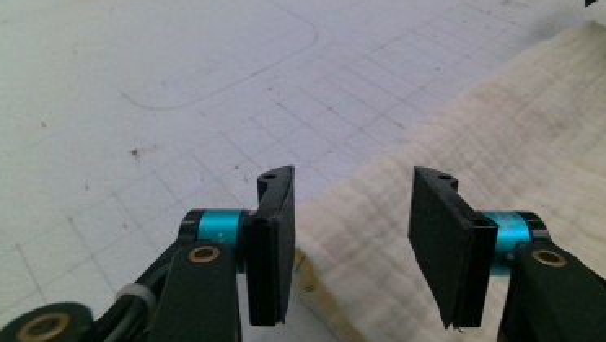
Are the camera and the point at (430, 318) more than 0.3 m apart? Answer yes or no. -> No.
What's the range from the camera to the point at (416, 303)? Use a full sentence. -> The camera is separated from the point at (416, 303) by 0.128 m.
quick check: the point at (582, 92) or the point at (360, 21) closer to cam? Use a full sentence. -> Looking at the point at (582, 92) and the point at (360, 21), the camera sits closer to the point at (582, 92).
If you measured straight from the point at (416, 303) to the point at (471, 105) with a ruler, what would you get? Use a full sentence. -> The Euclidean distance from the point at (416, 303) to the point at (471, 105) measures 0.114 m.
What's the distance to the point at (471, 105) from the camera position? Use a full sentence. -> The point at (471, 105) lies at roughly 0.186 m from the camera.
Please estimate how far the point at (360, 21) lies from the point at (315, 98). Use a full sentence. -> The actual distance between the point at (360, 21) and the point at (315, 98) is close to 0.108 m.
I'd like to know which is nearer the camera: the point at (450, 289) or the point at (315, 98). Use a full sentence. -> In the depth comparison of the point at (450, 289) and the point at (315, 98), the closer one is the point at (450, 289).
